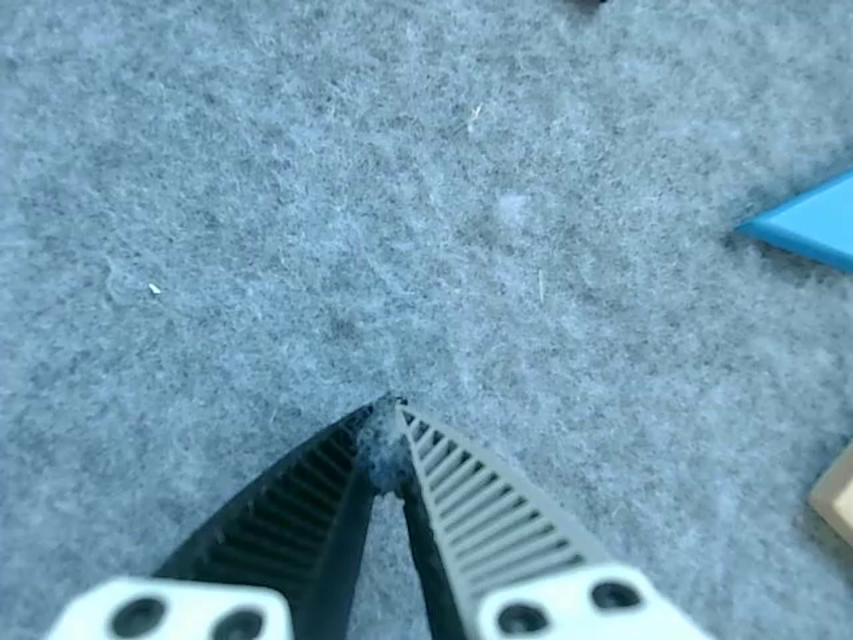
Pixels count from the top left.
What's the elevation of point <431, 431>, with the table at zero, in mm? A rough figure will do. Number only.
19
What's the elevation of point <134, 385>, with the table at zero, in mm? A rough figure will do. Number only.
0
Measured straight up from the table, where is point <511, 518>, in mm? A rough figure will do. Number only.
42
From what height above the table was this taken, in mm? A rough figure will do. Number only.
131
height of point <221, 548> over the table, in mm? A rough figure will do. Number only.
43
